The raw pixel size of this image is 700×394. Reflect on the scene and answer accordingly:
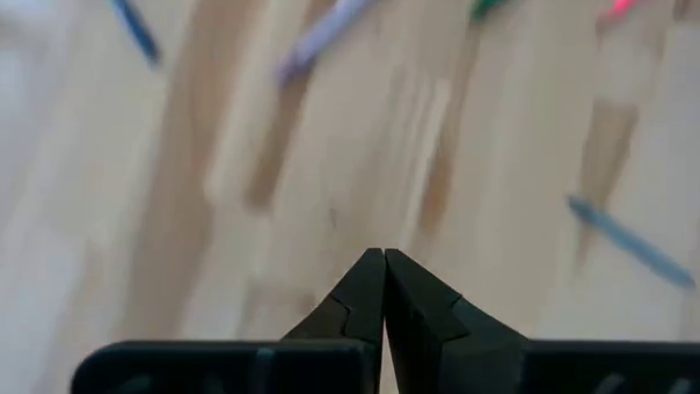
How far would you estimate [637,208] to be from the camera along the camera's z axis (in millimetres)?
243

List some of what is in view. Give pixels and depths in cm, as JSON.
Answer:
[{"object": "thin coloured sticks", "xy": [316, 39], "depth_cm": 24.9}]

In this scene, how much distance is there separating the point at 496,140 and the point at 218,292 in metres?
0.202

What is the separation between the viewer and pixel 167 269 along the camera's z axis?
232 millimetres

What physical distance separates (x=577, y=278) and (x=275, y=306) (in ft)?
0.635

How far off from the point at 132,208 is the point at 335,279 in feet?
0.443

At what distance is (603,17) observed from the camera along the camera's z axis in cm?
25.5

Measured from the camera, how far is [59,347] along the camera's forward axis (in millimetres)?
226

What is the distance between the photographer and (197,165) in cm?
23.9

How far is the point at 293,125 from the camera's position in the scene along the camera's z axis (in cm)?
24.3

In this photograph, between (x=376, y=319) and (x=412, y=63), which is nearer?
(x=376, y=319)

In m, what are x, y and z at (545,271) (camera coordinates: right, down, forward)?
(0.125, 0.048, 0.237)

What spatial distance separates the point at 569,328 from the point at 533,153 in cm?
11.4

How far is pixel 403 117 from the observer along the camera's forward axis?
245 mm

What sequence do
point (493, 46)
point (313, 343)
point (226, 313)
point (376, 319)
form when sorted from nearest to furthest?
point (313, 343), point (376, 319), point (226, 313), point (493, 46)

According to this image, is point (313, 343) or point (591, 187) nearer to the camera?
point (313, 343)

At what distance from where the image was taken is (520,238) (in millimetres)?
239

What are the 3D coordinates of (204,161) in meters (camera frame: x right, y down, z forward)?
(-0.092, -0.022, 0.240)
